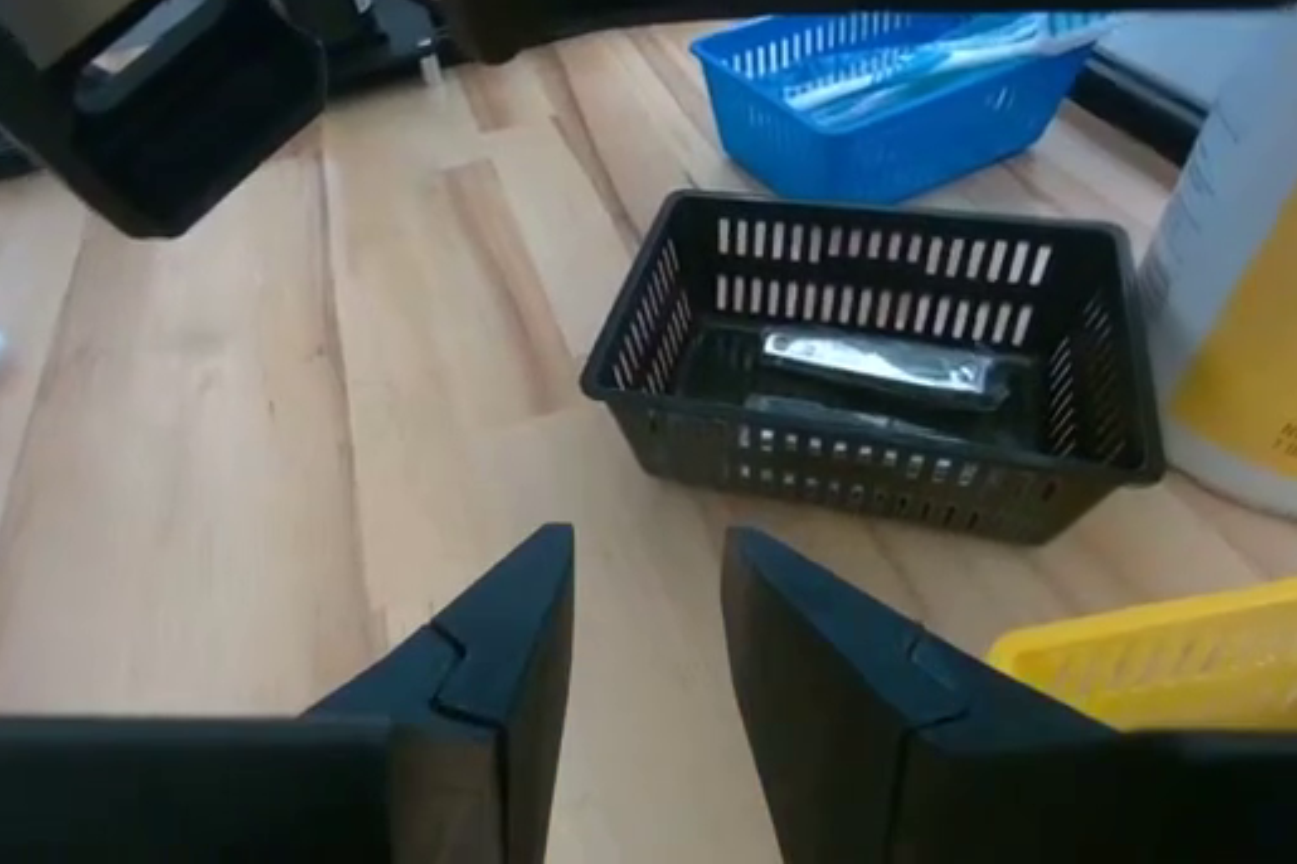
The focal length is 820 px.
Question: Picture the camera frozen in place: which way must the yellow bin at pixel <1260, 658> move to reach the horizontal centre of the image?
1) left 2) right
Answer: 1) left

Question: Depth check: is the yellow bin at pixel <1260, 658> closer to or farther from the camera than the black bin at pixel <1013, 285> is? Choose closer or farther.
1) farther 2) closer
Answer: 2) closer

Question: Toward the yellow bin at pixel <1260, 658>, does the black bin at pixel <1013, 285> need to move up or down in the image?
1) up 2) down
Answer: 2) down

